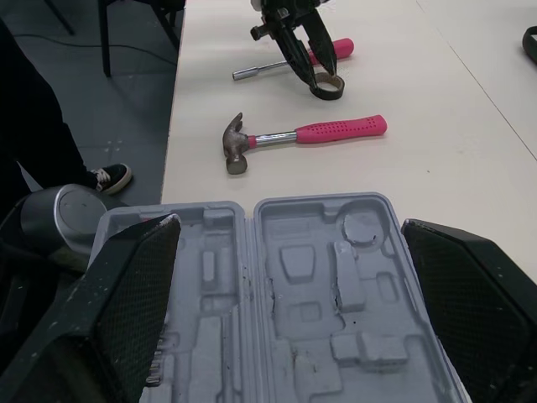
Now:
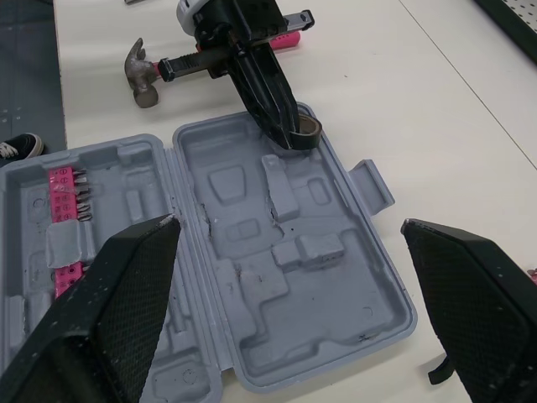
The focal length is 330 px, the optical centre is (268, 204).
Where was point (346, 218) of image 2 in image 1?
[413, 322]
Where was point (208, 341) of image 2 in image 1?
out of view
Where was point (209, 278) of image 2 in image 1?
[265, 357]
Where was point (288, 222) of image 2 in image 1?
[351, 314]
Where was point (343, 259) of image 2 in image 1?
[405, 366]
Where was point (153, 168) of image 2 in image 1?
[231, 233]
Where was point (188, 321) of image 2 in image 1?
[237, 397]
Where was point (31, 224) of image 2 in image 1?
hidden
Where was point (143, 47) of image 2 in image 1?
[241, 120]
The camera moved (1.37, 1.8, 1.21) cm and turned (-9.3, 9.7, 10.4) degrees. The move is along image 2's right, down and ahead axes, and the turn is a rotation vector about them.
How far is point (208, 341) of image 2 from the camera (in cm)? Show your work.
Match in image 1: out of view, so can't triangulate
Estimated depth ~ 19.2 cm
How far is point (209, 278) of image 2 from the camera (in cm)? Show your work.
Match in image 1: (265, 357)
Lens distortion: small
With the camera's turn undone = (265, 357) rotated by (9.3, -9.7, -10.4) degrees = (232, 300)
Parallax in x = 232 - 209 = 23 px
Pixels from centre = 232 - 268 = -36 px
Depth = (focal length * move right - pixels from centre * move ahead) / parallax = (330 * 1.37 - (-36) * 1.21) / 23 = (452.1 - (-43.56)) / 23 = 495.66 / 23 = 21.6 cm
